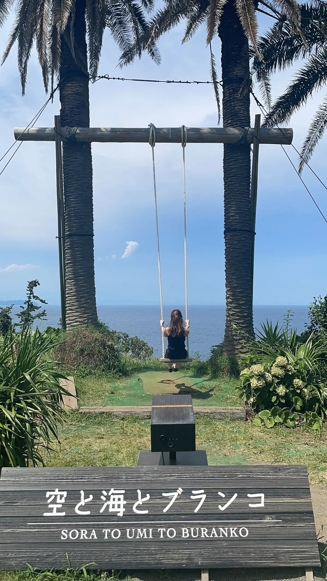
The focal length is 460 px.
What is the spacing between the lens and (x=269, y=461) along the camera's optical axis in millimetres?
5789

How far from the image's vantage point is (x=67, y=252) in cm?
1143

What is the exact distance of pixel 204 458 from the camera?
14.7ft

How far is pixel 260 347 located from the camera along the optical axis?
28.2ft

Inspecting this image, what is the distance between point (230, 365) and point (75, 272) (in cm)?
443

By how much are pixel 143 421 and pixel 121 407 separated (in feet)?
1.78

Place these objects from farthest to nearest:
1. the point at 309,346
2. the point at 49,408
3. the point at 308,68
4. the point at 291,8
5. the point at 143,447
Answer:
1. the point at 308,68
2. the point at 291,8
3. the point at 309,346
4. the point at 143,447
5. the point at 49,408

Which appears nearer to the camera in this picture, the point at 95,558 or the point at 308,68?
the point at 95,558

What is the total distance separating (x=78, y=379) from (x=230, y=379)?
326cm

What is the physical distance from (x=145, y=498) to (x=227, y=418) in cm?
448

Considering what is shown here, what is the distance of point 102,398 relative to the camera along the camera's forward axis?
8742 millimetres

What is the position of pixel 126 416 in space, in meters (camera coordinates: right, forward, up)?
(-0.63, 7.76, -2.15)

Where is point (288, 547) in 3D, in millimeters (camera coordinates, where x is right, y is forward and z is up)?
(889, 3240, -1824)

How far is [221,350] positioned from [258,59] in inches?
304

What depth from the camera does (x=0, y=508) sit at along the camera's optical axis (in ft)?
11.0

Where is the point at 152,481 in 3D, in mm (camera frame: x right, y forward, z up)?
(-80, 3381, -1413)

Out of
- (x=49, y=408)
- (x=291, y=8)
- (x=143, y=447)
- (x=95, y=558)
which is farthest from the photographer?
(x=291, y=8)

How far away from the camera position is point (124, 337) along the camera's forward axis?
14.5 m

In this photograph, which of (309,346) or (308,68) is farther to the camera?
(308,68)

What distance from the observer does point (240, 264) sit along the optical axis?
10.7 metres

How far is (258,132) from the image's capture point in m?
10.6

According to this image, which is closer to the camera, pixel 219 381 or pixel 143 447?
pixel 143 447

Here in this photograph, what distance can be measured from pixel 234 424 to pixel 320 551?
3.72 metres
